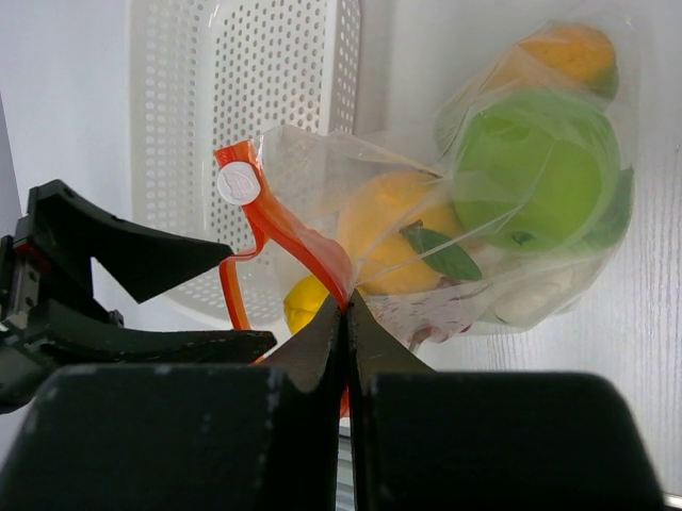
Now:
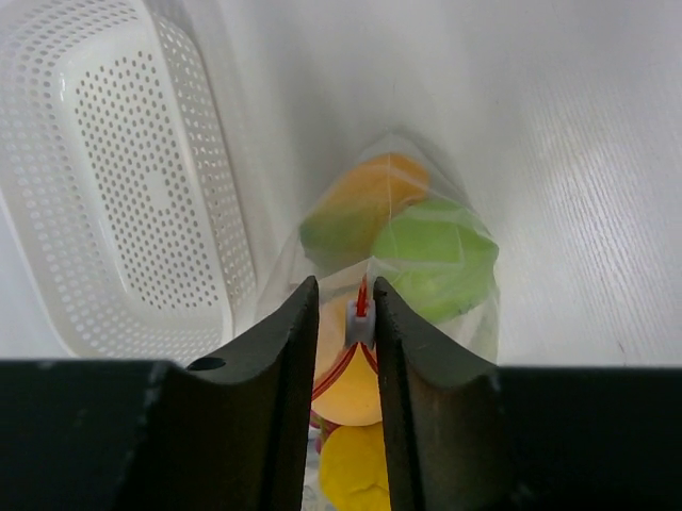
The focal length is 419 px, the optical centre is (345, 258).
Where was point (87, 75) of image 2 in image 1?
[241, 8]
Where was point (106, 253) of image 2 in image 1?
[198, 186]
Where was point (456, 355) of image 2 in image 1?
on the gripper
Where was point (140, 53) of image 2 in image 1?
out of view
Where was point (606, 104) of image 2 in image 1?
out of view
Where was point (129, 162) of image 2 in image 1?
[251, 104]
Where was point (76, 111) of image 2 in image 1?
[217, 40]
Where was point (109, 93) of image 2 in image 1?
[255, 31]
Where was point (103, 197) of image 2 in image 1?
[214, 131]
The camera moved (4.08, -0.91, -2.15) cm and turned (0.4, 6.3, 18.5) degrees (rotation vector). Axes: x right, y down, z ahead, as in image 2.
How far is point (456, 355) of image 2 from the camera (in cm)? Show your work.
Same point in image 1: it moves with the camera, so can't triangulate
Estimated depth: about 8.9 cm
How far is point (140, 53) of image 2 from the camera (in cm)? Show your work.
Same point in image 1: out of view, so can't triangulate
Estimated depth: about 40.5 cm
